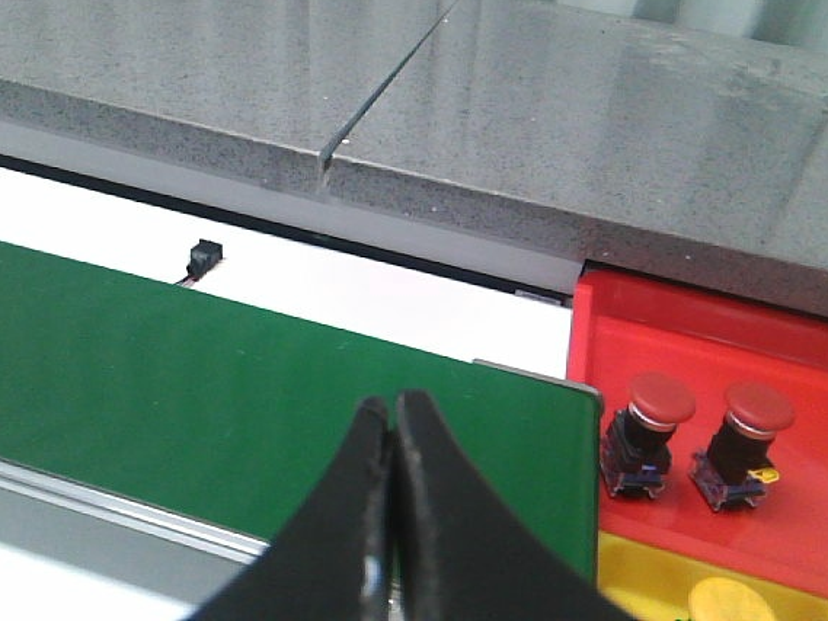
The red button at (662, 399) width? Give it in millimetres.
35 millimetres
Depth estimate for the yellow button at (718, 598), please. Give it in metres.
0.314 metres
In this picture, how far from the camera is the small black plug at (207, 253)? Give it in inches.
23.4 inches
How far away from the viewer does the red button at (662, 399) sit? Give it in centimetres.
40.9 centimetres
